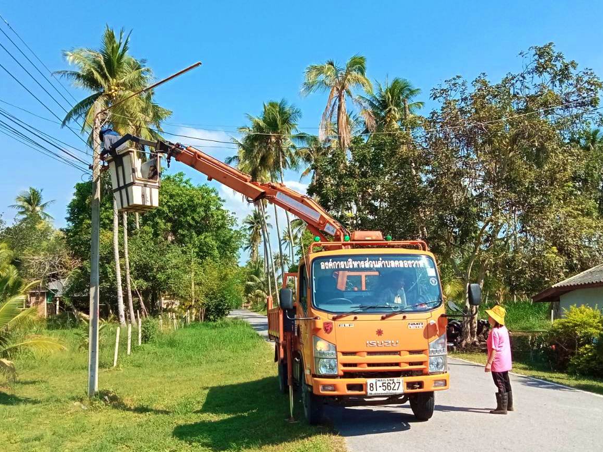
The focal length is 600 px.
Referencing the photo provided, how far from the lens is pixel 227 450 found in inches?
297

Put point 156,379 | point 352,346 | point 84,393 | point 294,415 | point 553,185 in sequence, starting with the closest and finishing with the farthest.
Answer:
1. point 352,346
2. point 294,415
3. point 84,393
4. point 156,379
5. point 553,185

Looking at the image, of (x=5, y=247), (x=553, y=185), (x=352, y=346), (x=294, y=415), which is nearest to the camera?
(x=352, y=346)

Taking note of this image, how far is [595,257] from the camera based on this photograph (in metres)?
21.3

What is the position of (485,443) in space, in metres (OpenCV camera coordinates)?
(2.21, 2.61, 7.27)

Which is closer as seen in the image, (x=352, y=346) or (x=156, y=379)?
(x=352, y=346)

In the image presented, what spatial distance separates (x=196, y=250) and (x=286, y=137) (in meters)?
11.5

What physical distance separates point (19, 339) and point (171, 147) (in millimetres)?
6040

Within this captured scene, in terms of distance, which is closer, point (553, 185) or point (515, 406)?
point (515, 406)

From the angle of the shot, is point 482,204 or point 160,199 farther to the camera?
point 160,199

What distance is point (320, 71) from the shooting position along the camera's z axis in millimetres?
30560

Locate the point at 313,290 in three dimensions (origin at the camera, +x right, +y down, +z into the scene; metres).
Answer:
(0.16, 0.88, 8.20)

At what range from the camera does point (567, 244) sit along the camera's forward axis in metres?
19.4

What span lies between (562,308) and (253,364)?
35.9 ft

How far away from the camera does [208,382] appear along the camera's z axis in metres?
14.2

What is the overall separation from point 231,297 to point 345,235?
36154 mm

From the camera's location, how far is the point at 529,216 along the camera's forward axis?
18913mm

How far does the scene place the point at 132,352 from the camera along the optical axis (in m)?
20.7

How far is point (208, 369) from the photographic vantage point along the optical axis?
666 inches

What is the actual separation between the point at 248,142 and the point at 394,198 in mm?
17686

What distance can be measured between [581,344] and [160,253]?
27.1 m

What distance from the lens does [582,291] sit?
19.7 metres

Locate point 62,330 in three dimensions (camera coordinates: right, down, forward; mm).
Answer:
(-11785, 5156, 29645)
